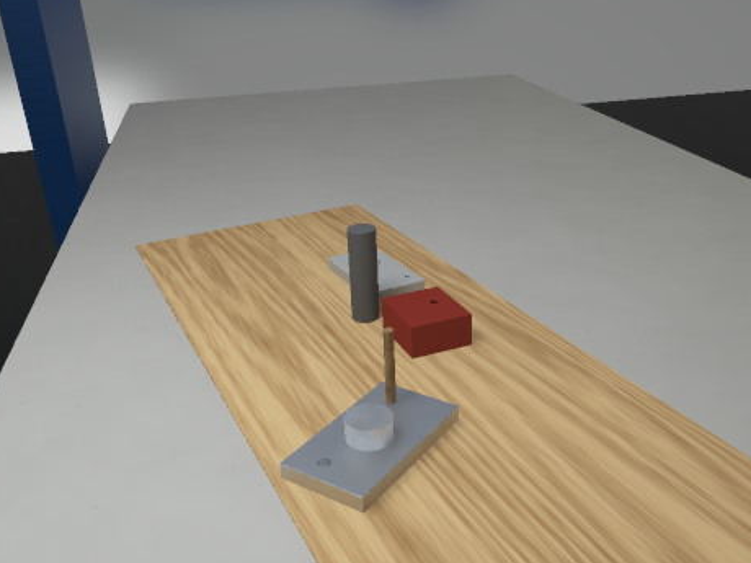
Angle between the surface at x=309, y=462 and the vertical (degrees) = 89
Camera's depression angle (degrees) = 24
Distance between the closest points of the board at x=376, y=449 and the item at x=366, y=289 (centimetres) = 11.7
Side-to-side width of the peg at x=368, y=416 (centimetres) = 3.2
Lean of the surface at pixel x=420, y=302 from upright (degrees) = 90
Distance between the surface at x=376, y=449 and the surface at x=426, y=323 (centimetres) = 14.7
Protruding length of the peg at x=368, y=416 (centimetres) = 1.5
